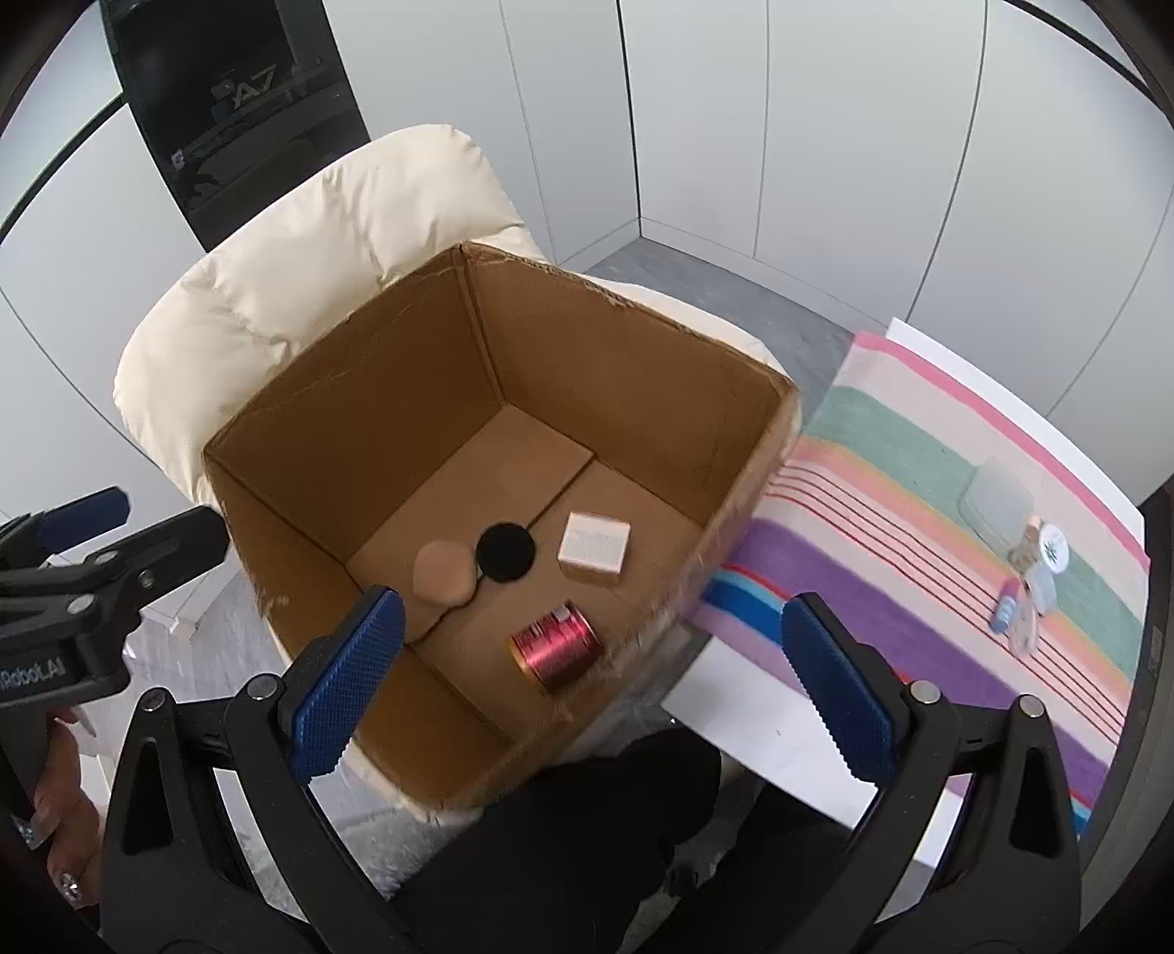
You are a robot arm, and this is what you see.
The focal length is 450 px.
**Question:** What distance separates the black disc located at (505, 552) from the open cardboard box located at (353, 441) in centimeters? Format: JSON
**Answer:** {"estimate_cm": 17.2}

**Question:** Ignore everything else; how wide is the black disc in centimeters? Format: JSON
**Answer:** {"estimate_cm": 5.7}

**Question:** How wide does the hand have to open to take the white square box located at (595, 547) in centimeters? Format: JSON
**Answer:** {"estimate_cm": 5.2}

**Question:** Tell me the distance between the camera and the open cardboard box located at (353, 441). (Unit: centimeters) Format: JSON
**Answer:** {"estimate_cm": 36.4}

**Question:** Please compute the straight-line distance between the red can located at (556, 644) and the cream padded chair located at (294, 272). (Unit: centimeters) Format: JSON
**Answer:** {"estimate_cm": 45.3}

